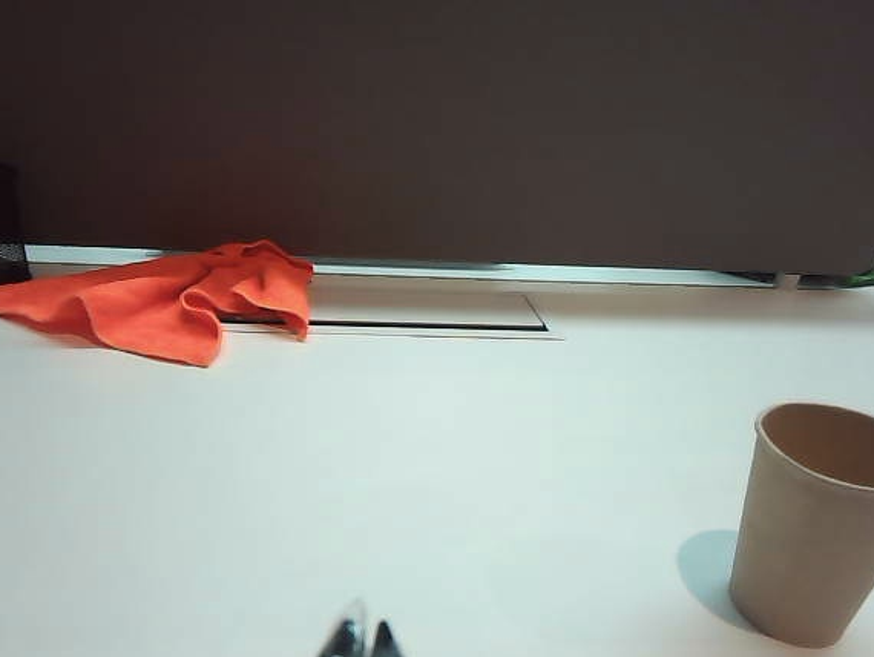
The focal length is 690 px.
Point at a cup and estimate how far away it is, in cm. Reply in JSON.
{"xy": [824, 521], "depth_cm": 28.4}
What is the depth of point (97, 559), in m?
0.333
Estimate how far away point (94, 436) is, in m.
0.426
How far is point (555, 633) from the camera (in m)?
0.313
